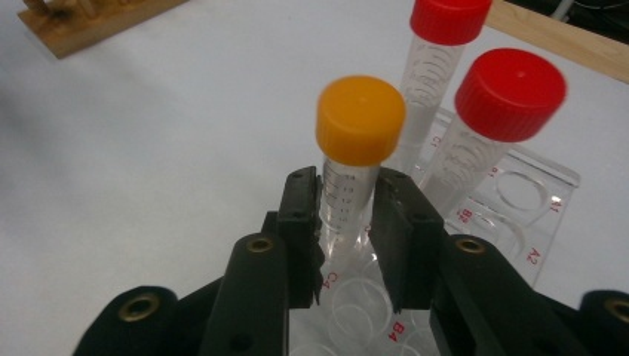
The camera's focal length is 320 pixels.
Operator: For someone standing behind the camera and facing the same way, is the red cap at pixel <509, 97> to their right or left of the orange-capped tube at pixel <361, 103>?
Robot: right
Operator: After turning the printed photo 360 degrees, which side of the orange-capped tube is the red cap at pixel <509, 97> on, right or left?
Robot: right
